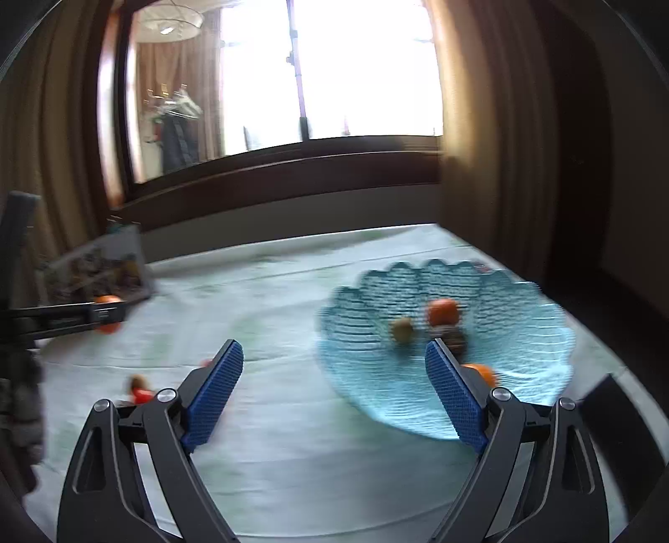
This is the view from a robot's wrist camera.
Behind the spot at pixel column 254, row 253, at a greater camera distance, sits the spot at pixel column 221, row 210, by 9.8 in.
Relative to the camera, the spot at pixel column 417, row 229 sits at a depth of 21.1 in.
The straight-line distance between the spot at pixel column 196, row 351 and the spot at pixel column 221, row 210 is 22.9 in.
